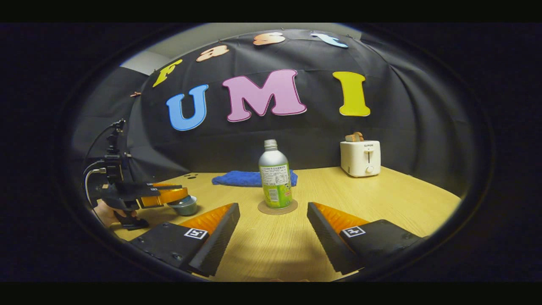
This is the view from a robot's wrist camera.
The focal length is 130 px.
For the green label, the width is 6 centimeters.
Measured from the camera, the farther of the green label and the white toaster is the white toaster.
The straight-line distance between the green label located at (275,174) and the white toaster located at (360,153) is 33 centimeters.
